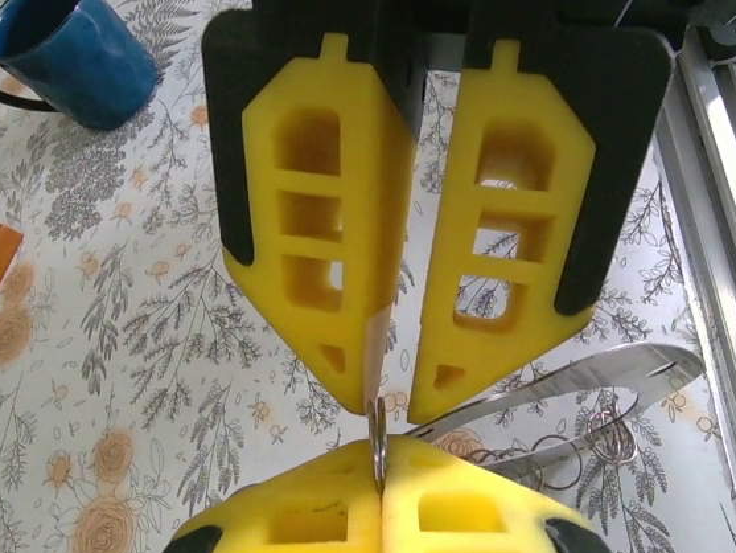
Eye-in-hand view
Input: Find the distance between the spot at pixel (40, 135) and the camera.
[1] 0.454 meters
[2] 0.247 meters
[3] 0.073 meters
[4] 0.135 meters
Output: 1
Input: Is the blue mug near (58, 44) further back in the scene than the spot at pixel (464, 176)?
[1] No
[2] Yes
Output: 2
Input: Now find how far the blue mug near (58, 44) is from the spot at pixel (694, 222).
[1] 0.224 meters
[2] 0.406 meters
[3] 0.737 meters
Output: 2
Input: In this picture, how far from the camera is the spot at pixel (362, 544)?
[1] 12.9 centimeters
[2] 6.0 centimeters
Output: 2
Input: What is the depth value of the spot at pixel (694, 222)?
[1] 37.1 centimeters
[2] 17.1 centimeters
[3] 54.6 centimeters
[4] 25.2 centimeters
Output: 4
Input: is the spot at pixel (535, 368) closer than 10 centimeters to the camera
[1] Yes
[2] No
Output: 2
